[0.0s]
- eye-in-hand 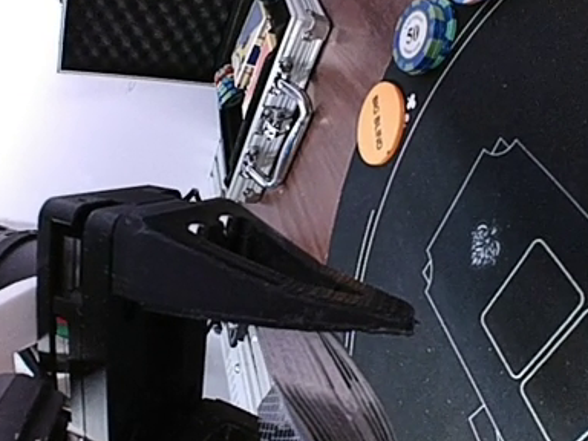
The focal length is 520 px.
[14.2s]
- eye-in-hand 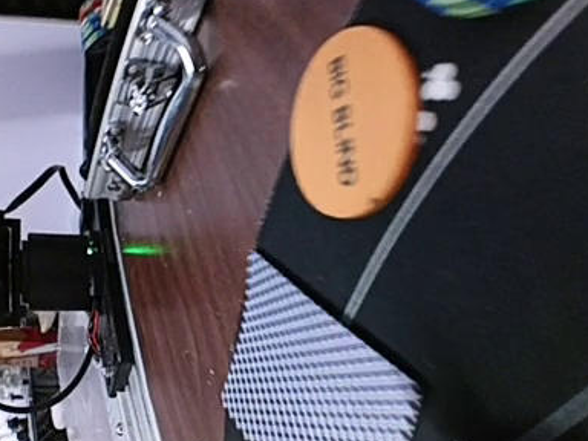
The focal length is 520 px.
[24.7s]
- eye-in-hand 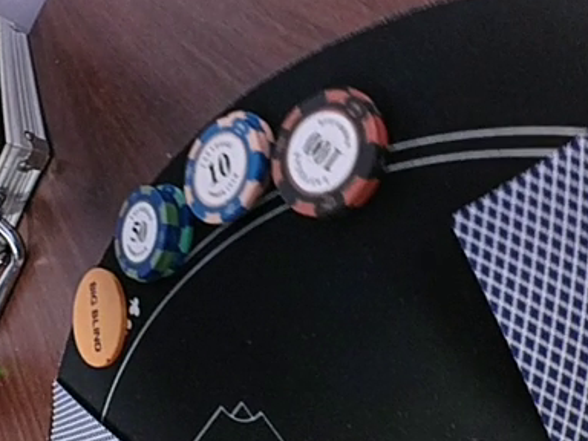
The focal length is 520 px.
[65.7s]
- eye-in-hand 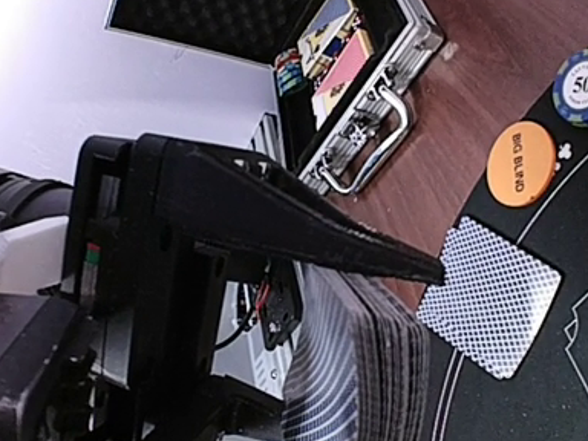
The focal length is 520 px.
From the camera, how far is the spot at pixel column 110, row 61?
It's about 58.7 centimeters away.
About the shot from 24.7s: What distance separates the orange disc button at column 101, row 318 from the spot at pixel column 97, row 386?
About 3.7 centimeters apart.
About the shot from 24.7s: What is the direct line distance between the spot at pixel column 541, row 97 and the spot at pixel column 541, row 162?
Roughly 1.8 centimeters.
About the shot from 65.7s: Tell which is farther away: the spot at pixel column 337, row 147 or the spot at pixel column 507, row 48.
My answer is the spot at pixel column 337, row 147.
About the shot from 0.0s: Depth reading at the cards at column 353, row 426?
It's about 10.9 centimeters away.
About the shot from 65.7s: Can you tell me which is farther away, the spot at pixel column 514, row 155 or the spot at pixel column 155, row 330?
That's the spot at pixel column 514, row 155.
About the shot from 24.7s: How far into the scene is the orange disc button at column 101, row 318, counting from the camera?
Roughly 23.6 centimeters.
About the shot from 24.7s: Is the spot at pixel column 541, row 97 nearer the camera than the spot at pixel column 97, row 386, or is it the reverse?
The spot at pixel column 541, row 97 is the nearer one.
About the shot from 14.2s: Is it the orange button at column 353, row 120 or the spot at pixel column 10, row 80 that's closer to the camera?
Closer: the orange button at column 353, row 120
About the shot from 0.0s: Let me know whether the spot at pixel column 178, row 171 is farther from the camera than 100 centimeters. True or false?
false
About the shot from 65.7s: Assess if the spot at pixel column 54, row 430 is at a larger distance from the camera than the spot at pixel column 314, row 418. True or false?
false
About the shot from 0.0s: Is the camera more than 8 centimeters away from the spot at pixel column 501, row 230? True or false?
true
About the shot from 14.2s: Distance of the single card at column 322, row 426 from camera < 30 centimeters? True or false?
true
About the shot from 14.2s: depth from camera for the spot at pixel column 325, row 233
I'd say 14.0 centimeters.
